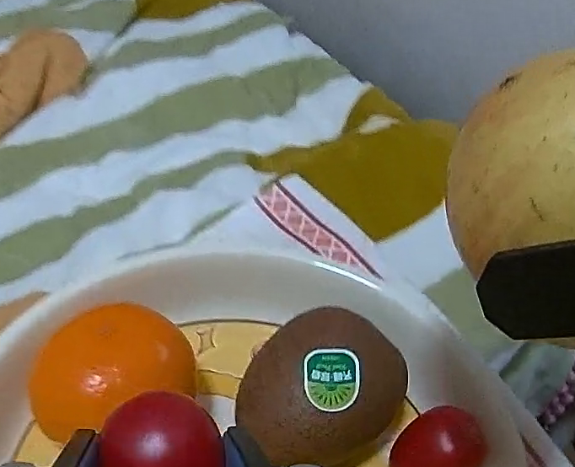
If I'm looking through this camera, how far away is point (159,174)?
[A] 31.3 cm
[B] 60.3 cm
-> [B]
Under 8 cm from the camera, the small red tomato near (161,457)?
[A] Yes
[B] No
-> [B]
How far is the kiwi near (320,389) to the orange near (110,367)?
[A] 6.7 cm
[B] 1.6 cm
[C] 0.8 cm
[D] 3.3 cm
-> [A]
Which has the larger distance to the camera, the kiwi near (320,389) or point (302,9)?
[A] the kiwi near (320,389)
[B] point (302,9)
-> [B]
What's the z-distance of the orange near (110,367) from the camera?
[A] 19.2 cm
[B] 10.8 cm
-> [A]
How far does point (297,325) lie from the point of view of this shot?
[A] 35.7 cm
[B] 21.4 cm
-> [B]
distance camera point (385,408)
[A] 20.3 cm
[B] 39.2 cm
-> [A]
